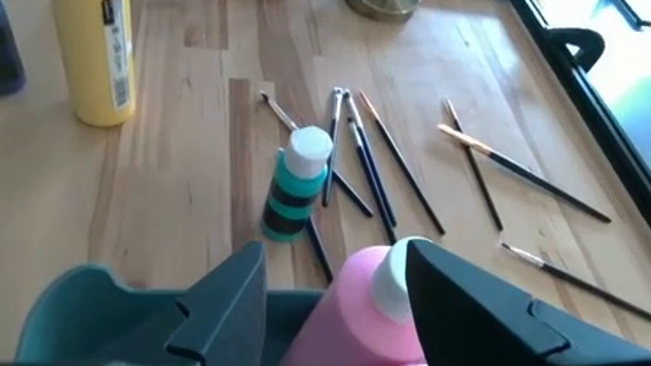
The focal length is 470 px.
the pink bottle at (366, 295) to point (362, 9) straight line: 450 mm
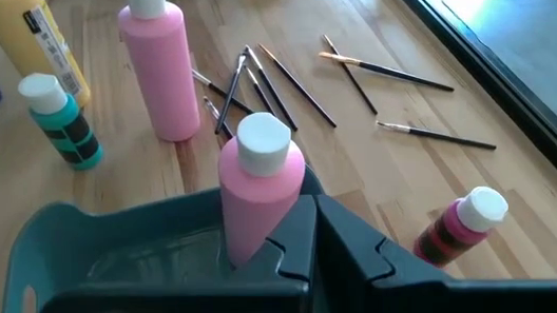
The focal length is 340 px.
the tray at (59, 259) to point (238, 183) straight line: 162 mm
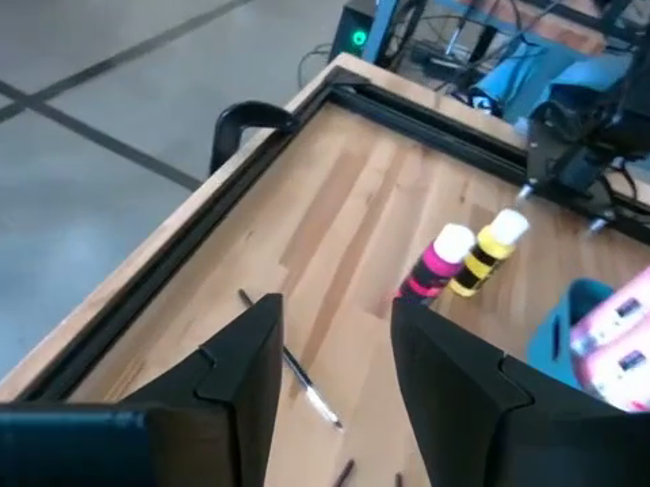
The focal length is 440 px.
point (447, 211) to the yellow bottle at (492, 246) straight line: 148 mm
